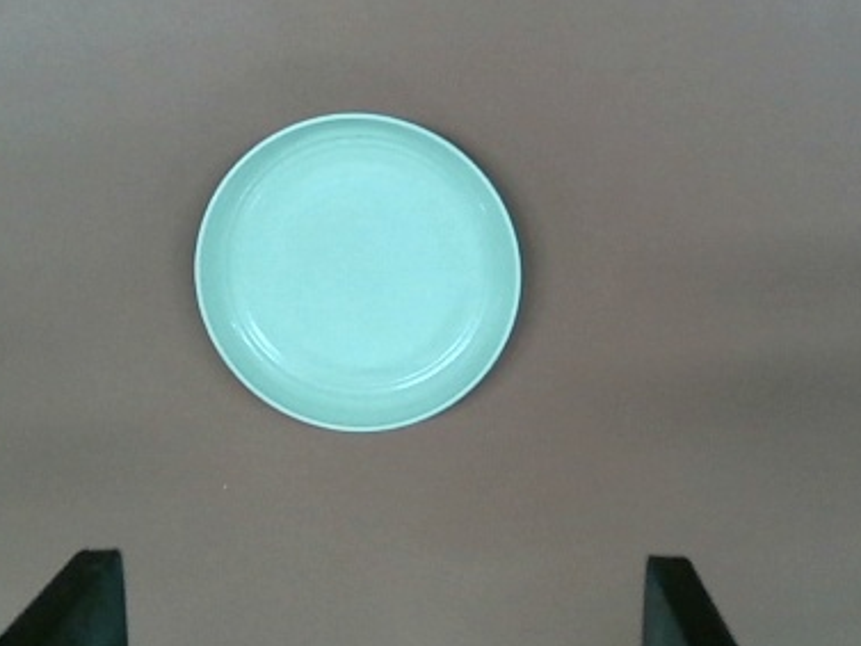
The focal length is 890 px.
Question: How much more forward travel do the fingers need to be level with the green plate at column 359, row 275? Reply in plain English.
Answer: The approach depth from the fingertips to the green plate at column 359, row 275 is about 39.7 cm.

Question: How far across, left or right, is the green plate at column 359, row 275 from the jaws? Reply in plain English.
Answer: The sideways correction needed to align the end effector with the green plate at column 359, row 275 is 4.3 cm left.

